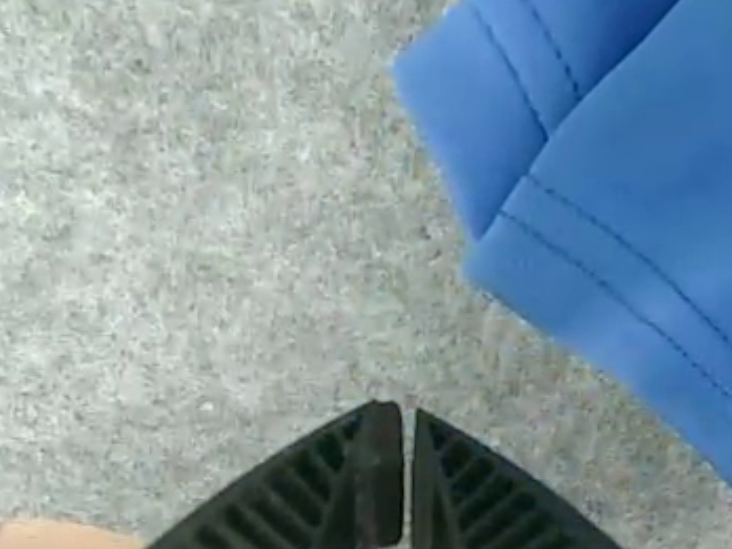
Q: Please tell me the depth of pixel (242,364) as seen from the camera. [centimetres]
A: Estimated at 23.1 cm.
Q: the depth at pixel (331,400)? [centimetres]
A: Somewhere near 23.1 cm.
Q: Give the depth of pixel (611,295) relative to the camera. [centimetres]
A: 14.4 cm, roughly.
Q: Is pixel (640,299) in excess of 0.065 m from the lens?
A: yes
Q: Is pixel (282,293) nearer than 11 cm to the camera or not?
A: no
